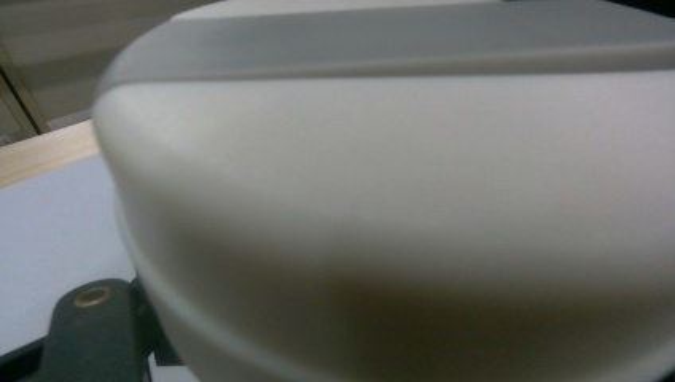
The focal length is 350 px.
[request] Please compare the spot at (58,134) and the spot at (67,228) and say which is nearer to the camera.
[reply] the spot at (67,228)
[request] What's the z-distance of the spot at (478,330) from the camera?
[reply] 6.5 cm
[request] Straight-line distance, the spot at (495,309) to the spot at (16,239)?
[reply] 21.4 cm
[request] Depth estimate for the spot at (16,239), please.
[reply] 16.8 cm
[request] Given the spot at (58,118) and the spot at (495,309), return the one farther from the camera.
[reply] the spot at (58,118)
